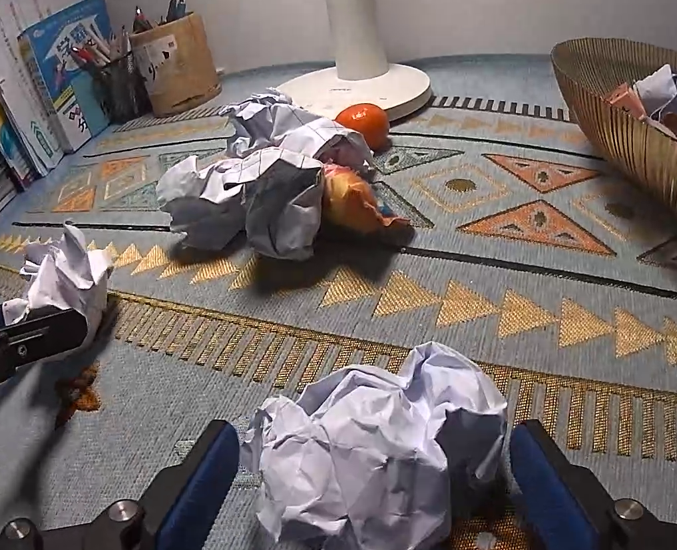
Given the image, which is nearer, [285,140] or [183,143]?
[285,140]

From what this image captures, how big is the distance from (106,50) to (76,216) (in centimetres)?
29.7

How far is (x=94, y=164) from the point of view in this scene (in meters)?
0.421

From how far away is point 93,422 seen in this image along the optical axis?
16.4cm

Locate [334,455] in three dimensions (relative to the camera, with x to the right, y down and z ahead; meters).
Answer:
(-0.001, 0.043, 0.092)

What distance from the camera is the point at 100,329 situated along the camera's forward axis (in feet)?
0.688

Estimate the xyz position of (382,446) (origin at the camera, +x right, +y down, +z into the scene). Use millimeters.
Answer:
(10, 41, 91)

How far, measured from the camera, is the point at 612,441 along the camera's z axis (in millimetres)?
115

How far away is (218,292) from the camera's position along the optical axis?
8.26 inches

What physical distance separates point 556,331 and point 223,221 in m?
0.178

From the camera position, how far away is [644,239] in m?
0.183

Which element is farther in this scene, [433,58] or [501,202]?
[433,58]

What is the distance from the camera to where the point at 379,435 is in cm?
9.3

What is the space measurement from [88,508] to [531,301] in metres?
0.219

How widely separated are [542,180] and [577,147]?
0.065m

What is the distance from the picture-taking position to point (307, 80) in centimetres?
39.1

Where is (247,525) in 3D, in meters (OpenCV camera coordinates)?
(-0.034, 0.086, 0.122)

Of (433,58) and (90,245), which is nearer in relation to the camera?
(90,245)

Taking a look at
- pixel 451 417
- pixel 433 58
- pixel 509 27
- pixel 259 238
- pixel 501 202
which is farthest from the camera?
pixel 433 58

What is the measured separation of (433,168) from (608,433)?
19.3cm

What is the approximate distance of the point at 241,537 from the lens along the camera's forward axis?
0.119m

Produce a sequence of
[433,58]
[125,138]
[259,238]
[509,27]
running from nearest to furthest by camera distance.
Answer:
[259,238]
[509,27]
[433,58]
[125,138]

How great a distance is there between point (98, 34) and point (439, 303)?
24.72 inches
